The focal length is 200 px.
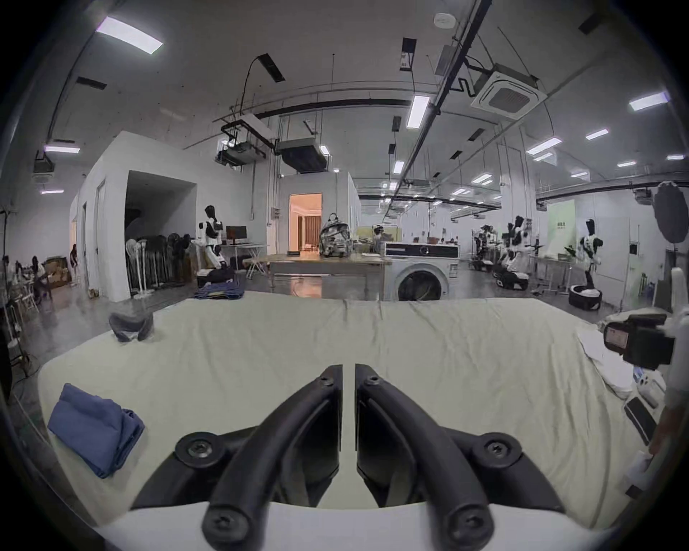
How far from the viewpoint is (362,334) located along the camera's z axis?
2.034ft

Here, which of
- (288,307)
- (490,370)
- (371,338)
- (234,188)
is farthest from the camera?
(234,188)

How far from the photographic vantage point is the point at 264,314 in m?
0.746

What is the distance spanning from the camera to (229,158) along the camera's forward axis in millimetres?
4616

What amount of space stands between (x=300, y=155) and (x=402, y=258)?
16.251ft

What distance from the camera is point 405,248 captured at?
1442 millimetres

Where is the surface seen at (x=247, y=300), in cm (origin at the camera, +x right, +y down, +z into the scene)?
(-46.4, 11.8, 90.2)

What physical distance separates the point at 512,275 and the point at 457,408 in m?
4.312

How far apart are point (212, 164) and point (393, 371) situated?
20.053 feet

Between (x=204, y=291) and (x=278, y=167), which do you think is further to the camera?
(x=278, y=167)

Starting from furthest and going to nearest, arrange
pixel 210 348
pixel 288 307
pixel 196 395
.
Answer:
pixel 288 307 > pixel 210 348 > pixel 196 395

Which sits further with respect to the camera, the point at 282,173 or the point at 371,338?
the point at 282,173

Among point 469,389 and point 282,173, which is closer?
point 469,389

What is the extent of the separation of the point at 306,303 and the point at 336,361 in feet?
1.574

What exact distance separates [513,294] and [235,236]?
6.638 metres

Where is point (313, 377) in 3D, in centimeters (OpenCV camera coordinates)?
(-6.9, 22.1, 41.0)

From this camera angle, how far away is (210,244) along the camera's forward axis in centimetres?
320.8

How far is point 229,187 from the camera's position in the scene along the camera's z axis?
495.7 centimetres

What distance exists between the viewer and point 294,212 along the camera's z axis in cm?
672.9

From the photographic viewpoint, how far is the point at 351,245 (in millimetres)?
1530

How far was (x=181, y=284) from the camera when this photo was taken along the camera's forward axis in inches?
136.62

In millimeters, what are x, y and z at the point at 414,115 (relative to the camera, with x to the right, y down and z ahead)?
(1363, -3151, 3053)

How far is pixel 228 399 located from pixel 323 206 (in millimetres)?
6468
